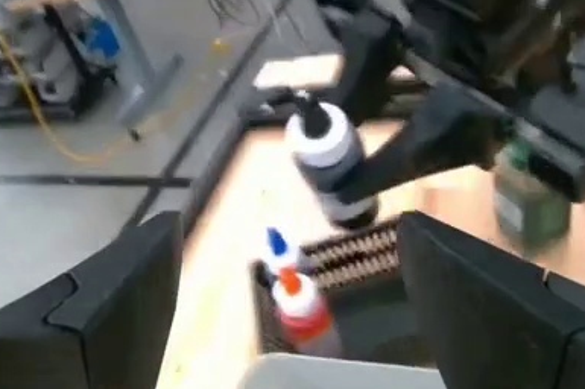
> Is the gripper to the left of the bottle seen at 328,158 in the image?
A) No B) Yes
B
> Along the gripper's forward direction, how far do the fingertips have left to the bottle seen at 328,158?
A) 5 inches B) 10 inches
A
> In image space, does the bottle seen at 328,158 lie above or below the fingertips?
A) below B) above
B
